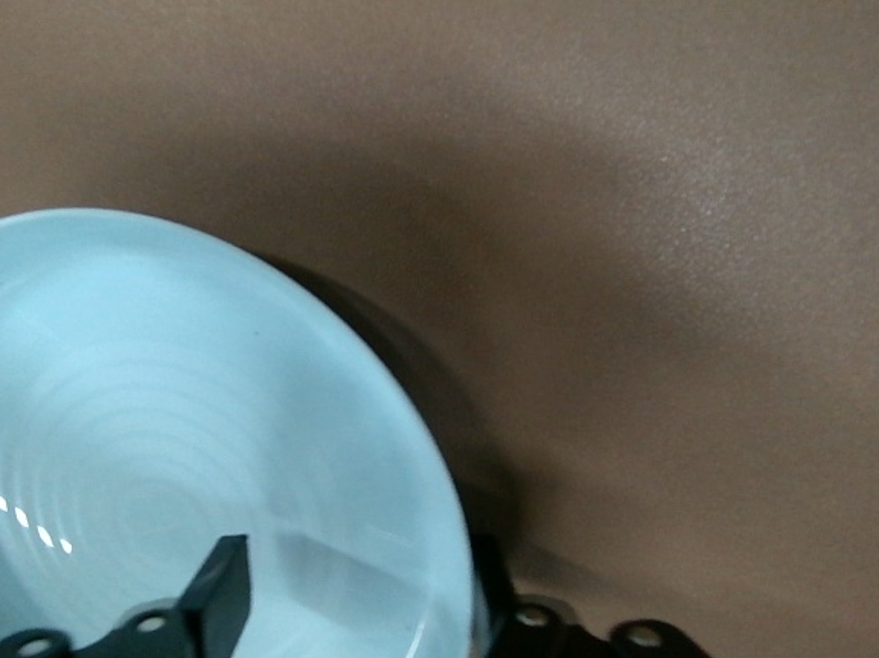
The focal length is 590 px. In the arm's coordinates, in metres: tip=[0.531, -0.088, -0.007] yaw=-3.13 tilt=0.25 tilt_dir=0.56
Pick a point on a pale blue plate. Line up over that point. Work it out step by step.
Pale blue plate: at (133, 421)
Spot straight below the gripper: (356, 561)
Offset right in the picture ≈ -0.061 m
Offset up in the picture ≈ 0.040 m
Picture right, in the arm's axes = (cos(yaw), sin(yaw)) = (cos(-3.13), sin(-3.13)) = (-1.000, -0.012)
Picture up, in the arm's axes = (-sin(yaw), cos(yaw)) = (0.012, -1.000)
Move = offset right × picture right + offset up × picture up = -0.061 × (-1.000, -0.012) + 0.040 × (0.012, -1.000) = (0.061, -0.039) m
Target = tip + move = (0.531, -0.088) + (0.061, -0.039) = (0.592, -0.127) m
Distance to move = √(0.061² + (-0.039)²) = 0.072 m
Lined up already (within 0.02 m)? 0.072 ≥ 0.02, so no
